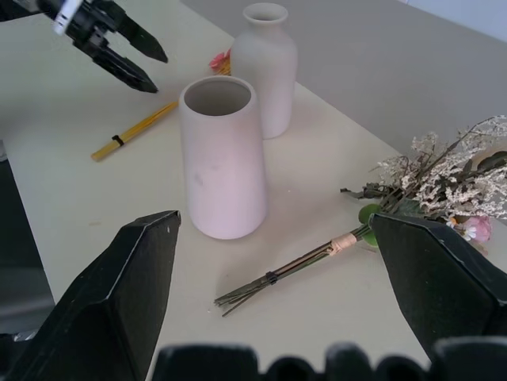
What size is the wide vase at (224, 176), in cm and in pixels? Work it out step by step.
Real span: about 14.7 cm
Opposite edges: (216, 76), (230, 239)
Apparent span = sqrt((230 - 216)^2 + (239 - 76)^2) = 164 px
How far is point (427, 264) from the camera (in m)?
0.074
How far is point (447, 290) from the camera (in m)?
0.068
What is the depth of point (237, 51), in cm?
33.3
